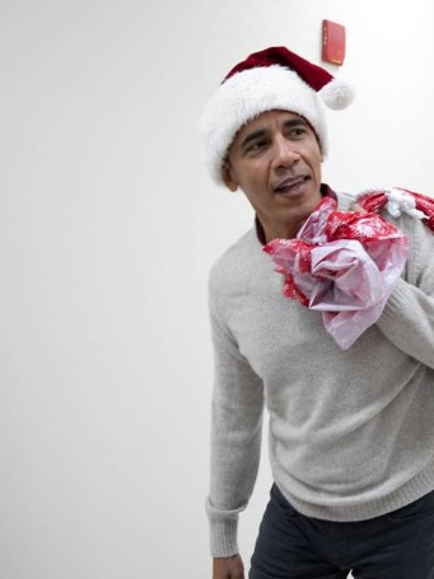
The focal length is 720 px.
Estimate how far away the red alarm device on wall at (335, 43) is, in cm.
254.2
